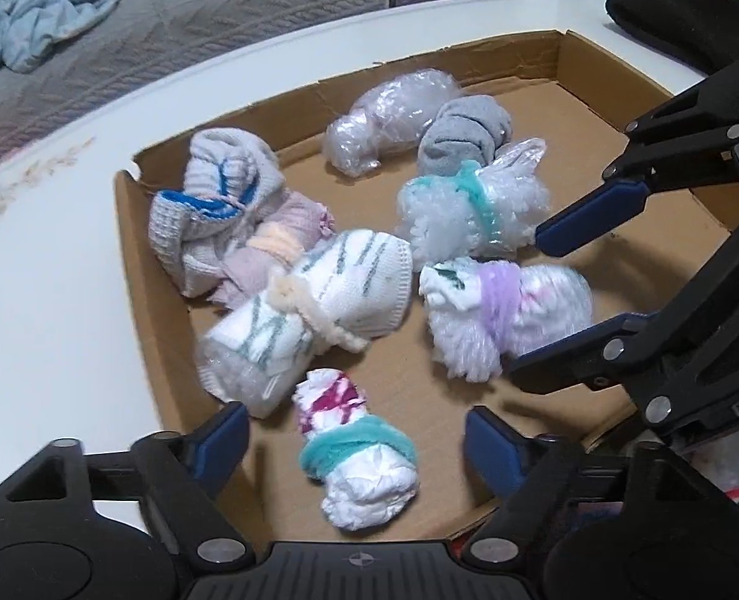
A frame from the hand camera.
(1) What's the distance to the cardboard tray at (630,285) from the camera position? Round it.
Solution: ~8 in
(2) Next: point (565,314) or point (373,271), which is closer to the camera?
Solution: Point (565,314)
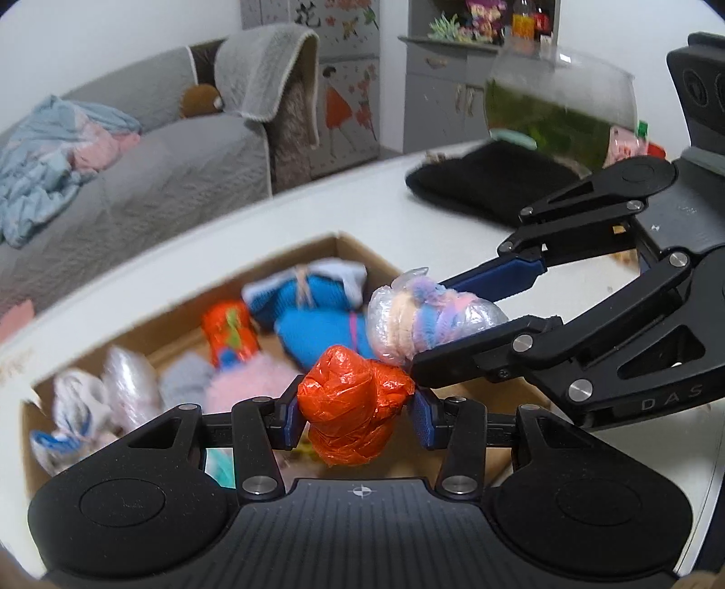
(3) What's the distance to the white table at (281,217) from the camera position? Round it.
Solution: ~16 in
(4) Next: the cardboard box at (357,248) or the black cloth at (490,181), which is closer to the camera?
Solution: The cardboard box
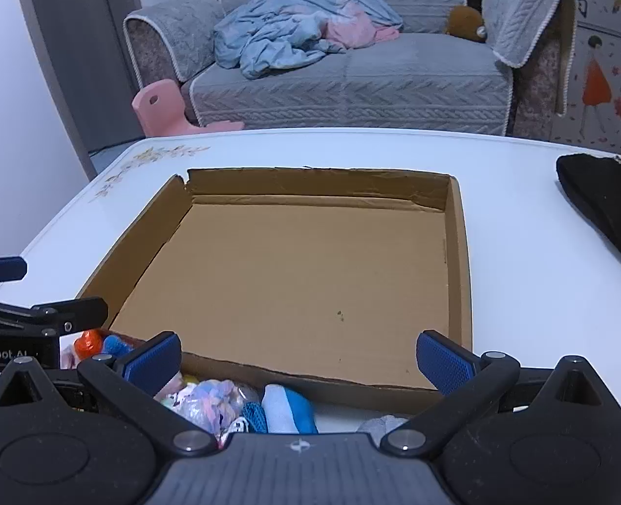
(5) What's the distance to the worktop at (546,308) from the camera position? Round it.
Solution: ~10 in
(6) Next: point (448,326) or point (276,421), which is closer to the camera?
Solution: Point (276,421)
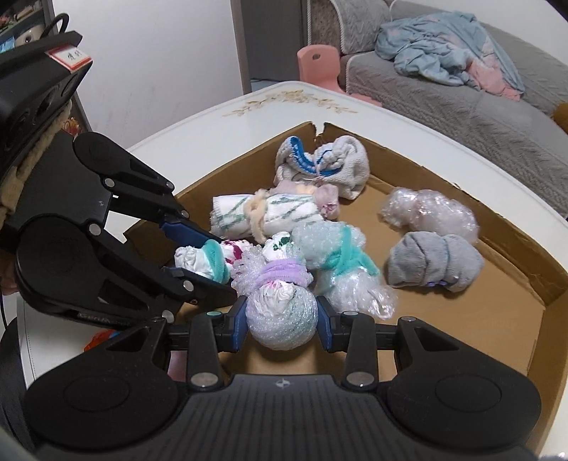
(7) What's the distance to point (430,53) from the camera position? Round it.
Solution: ~30 in
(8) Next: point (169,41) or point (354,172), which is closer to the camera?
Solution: Point (354,172)
